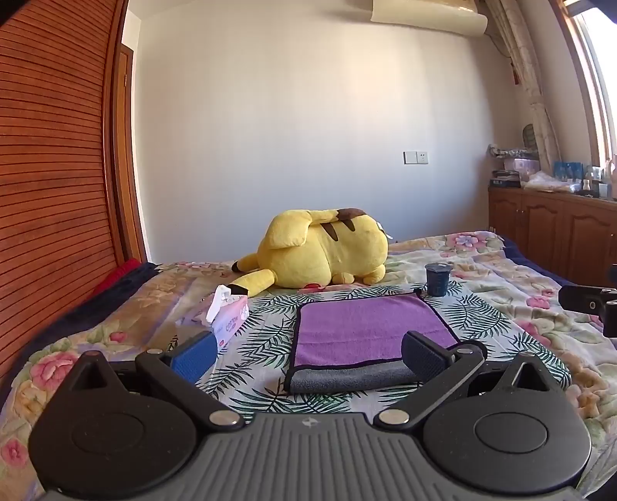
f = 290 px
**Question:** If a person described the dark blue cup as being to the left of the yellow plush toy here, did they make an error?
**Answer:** Yes.

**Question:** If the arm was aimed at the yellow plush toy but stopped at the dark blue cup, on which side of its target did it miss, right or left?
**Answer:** Right.

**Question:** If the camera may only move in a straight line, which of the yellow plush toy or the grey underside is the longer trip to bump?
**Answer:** The yellow plush toy.

